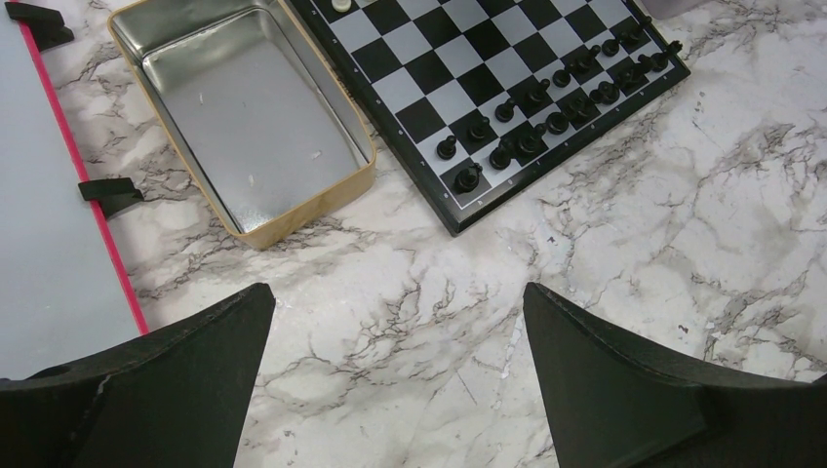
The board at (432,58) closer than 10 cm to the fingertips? nope
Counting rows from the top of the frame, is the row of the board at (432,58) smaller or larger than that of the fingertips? smaller
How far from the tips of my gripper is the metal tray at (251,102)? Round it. approx. 11 in
